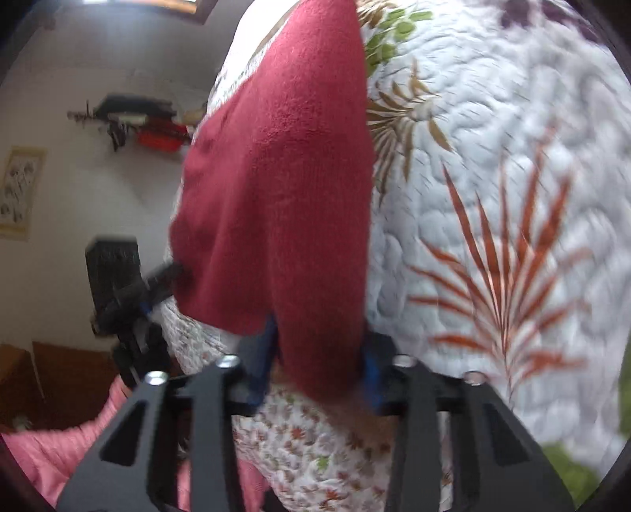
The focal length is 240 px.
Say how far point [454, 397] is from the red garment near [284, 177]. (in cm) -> 10.2 cm.
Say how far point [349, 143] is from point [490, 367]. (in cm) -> 10.8 cm.
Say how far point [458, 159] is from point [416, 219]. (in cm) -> 3.6 cm.
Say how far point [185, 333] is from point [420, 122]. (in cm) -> 41.9 cm.
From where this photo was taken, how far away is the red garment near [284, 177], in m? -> 0.089 m.
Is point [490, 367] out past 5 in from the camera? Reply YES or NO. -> NO.
